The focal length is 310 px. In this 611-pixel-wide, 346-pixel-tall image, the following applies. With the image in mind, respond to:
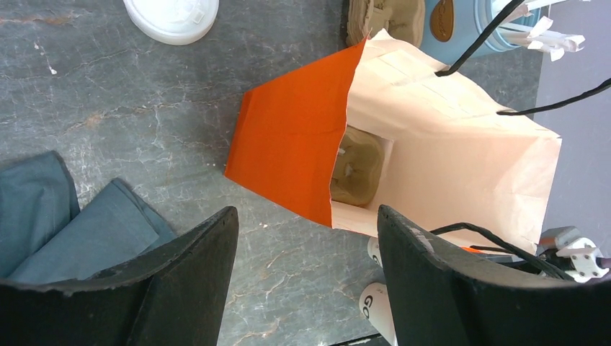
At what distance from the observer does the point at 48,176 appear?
0.306 meters

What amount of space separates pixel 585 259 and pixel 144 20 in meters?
0.468

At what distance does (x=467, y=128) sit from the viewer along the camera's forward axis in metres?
0.310

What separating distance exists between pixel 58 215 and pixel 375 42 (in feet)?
1.121

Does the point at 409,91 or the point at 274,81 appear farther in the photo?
the point at 274,81

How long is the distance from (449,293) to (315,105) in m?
0.166

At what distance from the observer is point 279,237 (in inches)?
17.72

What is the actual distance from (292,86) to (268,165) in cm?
7.0

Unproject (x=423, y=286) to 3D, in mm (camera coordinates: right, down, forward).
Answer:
(33, 32, 90)

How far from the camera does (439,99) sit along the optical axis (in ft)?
0.804

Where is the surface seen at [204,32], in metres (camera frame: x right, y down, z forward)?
(-0.117, -0.157, 0.343)

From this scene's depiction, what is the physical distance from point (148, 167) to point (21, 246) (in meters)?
0.136

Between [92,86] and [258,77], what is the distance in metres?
0.185

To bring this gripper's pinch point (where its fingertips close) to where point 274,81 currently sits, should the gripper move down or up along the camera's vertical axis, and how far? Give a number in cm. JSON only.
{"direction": "up", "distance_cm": 11.1}

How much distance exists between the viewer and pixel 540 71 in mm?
704

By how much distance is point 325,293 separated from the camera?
50.0cm

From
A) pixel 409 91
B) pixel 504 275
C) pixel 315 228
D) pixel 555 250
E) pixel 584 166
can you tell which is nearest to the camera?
pixel 504 275

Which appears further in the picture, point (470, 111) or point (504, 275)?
point (470, 111)

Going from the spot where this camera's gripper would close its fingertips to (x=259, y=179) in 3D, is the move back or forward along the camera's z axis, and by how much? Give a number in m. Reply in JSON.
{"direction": "forward", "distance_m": 0.133}

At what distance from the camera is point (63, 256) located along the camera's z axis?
302 millimetres

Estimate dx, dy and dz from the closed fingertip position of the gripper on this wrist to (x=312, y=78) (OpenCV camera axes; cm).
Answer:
(0.3, -9.0, 8.3)

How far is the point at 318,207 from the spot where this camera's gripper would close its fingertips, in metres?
0.032

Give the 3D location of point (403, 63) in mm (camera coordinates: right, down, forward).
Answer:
(60, -71, 200)

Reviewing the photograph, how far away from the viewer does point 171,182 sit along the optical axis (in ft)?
1.229

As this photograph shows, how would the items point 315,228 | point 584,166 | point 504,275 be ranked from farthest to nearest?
point 584,166 > point 315,228 > point 504,275

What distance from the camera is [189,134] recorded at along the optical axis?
14.86 inches
